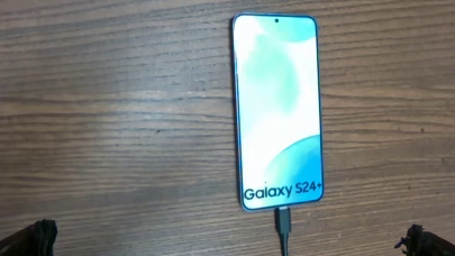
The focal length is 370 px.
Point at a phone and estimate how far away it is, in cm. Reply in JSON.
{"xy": [278, 110], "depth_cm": 29.8}
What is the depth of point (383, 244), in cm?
34.4
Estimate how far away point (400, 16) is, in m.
0.349
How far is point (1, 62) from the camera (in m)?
0.241
